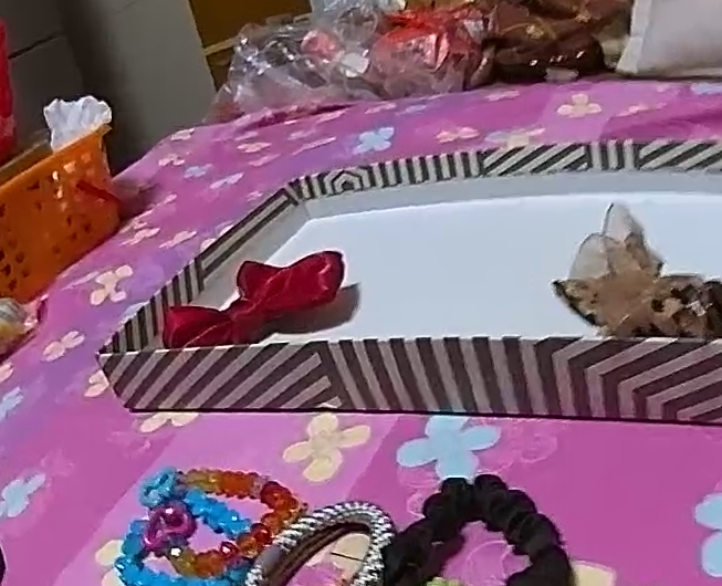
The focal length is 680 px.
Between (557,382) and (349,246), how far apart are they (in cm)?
24.1

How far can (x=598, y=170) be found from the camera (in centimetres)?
41.0

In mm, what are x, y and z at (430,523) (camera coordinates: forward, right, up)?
(199, 21, -70)

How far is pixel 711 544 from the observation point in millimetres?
171

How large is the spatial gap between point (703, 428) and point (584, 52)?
0.85 metres

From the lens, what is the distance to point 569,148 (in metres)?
0.41

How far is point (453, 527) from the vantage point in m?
0.20

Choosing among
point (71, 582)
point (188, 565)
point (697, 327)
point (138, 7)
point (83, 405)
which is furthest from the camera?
point (138, 7)

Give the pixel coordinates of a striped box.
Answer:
(457, 376)

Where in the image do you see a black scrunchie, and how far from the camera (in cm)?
(534,575), 16.4 cm

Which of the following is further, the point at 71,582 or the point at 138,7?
the point at 138,7

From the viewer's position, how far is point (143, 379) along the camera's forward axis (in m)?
0.33

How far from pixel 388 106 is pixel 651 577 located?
2.581 feet

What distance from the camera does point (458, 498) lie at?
0.681ft

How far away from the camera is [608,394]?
0.738ft

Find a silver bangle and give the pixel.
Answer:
[363,522]

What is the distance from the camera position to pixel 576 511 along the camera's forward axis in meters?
0.20

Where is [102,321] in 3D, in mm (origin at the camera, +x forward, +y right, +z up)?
(506, -201, -11)

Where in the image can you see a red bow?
[263, 304]

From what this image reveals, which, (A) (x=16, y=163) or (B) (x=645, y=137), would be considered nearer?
(B) (x=645, y=137)

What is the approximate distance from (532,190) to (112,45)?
168.4 cm

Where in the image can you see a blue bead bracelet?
(169, 585)

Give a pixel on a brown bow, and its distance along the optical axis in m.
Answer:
[634,288], 0.227 m
